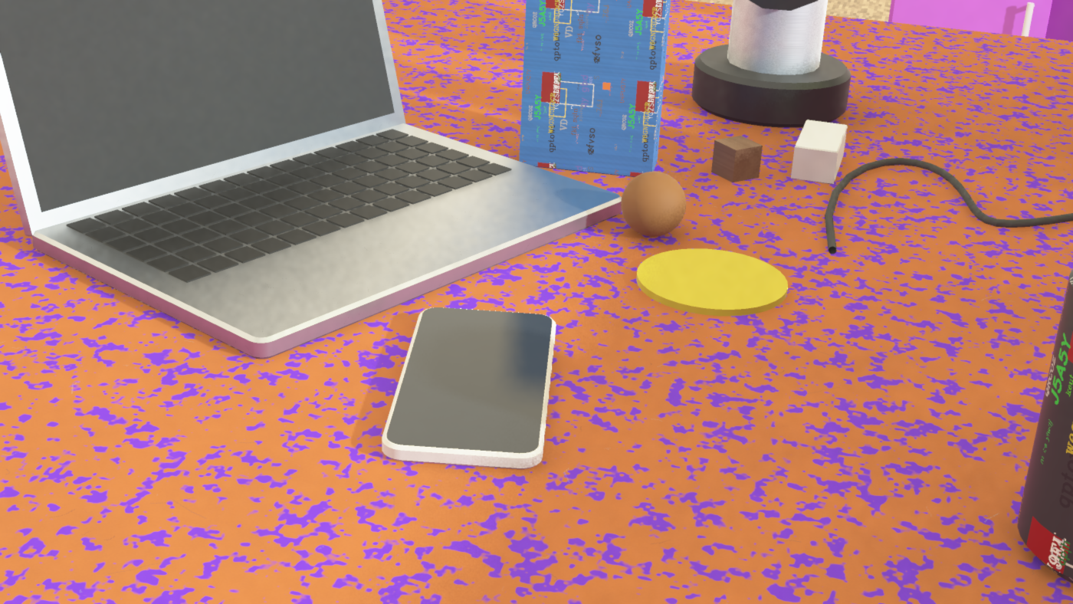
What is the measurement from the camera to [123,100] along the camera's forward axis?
0.90m

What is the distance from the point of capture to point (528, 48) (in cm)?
99.6

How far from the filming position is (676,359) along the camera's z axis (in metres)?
0.77

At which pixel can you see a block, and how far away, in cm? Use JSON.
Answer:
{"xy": [736, 159], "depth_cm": 101.3}

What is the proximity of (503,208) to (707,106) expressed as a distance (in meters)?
0.29

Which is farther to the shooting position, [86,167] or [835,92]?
[835,92]

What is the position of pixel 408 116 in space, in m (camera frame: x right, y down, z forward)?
(-0.096, -0.139, 1.119)

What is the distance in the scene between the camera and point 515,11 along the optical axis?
1.43 meters

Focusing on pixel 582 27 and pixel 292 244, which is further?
pixel 582 27

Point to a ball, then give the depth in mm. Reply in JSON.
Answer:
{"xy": [653, 204], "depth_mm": 898}

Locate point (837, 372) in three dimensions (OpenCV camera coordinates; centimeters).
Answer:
(15.4, 3.6, 76.6)

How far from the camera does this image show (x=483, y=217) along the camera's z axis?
907 mm

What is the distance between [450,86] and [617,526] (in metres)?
0.63

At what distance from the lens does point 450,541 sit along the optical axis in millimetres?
611

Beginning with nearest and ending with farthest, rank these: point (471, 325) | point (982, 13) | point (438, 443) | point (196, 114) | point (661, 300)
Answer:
point (438, 443) < point (471, 325) < point (661, 300) < point (196, 114) < point (982, 13)

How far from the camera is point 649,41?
97.9cm

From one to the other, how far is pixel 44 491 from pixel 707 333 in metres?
0.35

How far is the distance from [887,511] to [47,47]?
0.54 metres

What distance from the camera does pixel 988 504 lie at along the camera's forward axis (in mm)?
656
